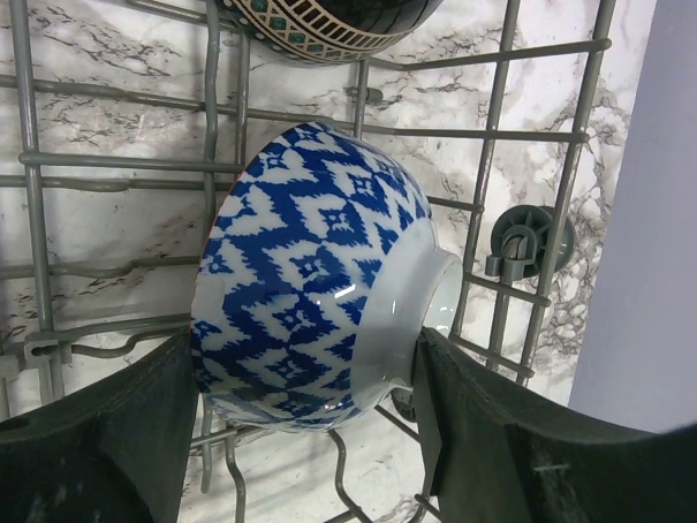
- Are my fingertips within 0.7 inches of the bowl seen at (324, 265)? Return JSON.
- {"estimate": false}
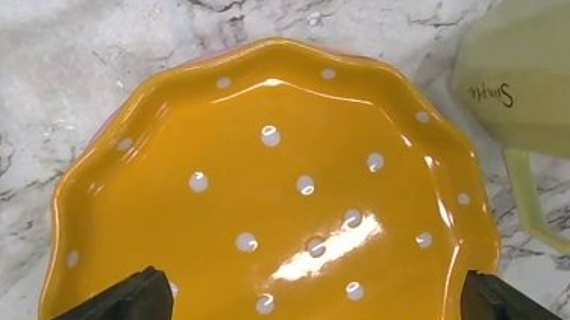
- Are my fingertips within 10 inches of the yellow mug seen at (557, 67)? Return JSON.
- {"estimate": true}
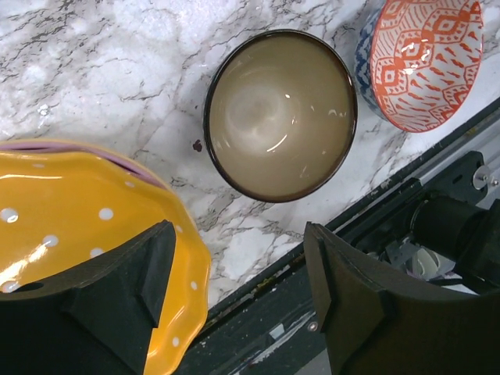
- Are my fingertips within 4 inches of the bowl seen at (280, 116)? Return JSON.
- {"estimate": false}
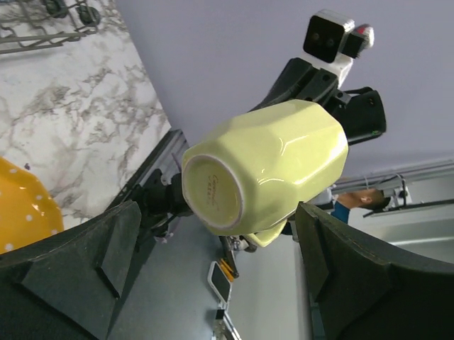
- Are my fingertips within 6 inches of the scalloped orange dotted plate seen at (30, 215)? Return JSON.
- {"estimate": false}
